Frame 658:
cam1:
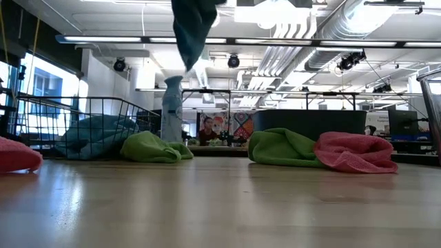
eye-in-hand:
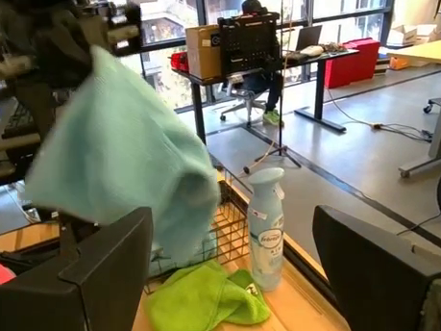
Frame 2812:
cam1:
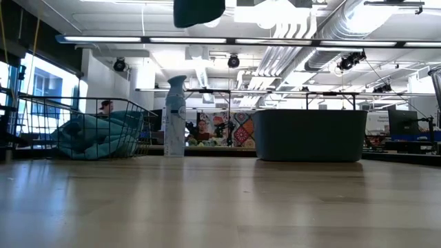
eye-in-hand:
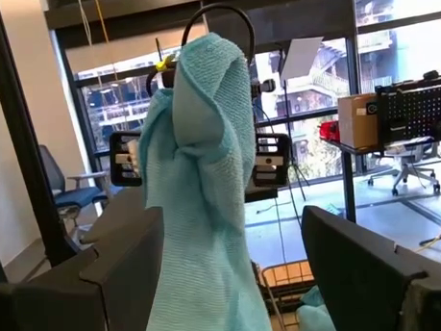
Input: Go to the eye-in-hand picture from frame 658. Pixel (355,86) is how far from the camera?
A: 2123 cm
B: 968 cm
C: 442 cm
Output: C
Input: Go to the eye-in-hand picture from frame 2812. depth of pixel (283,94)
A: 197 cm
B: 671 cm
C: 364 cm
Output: C
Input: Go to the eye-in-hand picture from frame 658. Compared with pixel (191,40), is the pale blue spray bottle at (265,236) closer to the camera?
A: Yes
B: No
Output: A
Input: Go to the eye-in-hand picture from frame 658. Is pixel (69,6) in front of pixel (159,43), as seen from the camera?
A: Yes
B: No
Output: A
